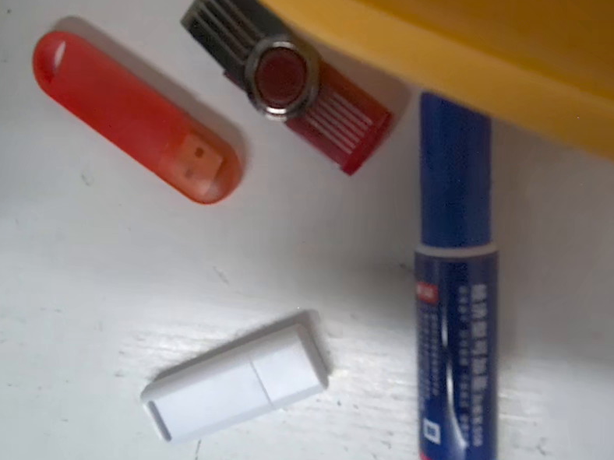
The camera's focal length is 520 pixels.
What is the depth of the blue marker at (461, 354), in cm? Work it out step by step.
Actual span: about 1.8 cm
Edges: (418, 354), (496, 354)
Apparent span = 496 - 418 = 78 px
Depth = focal length * actual span / apparent span = 520 * 1.8 / 78 = 12.0 cm
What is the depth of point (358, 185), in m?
0.137
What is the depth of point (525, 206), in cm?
12.7
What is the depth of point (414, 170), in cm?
13.2
